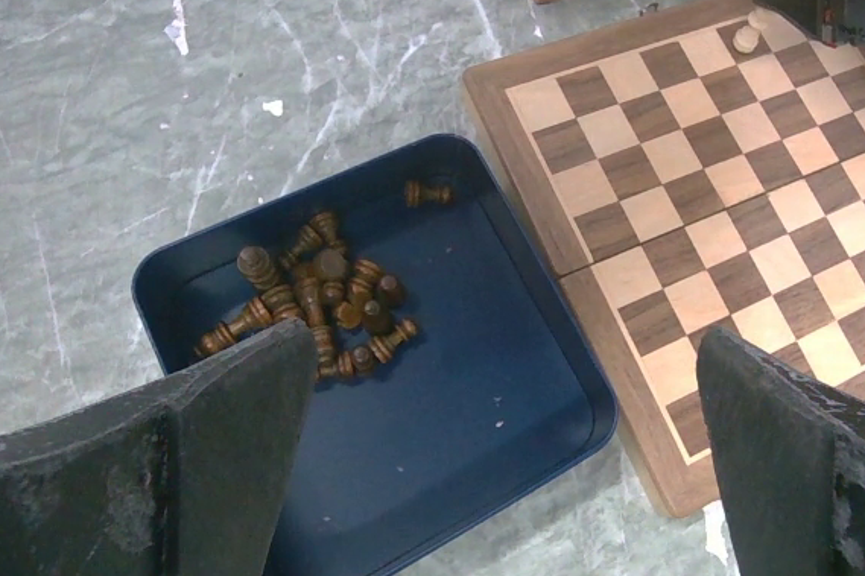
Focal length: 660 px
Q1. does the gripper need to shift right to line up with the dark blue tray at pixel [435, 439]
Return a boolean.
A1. false

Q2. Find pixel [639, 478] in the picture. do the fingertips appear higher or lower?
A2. higher

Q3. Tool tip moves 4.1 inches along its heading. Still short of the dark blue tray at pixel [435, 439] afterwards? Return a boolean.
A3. false

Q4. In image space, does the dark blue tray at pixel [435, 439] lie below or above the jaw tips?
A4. below

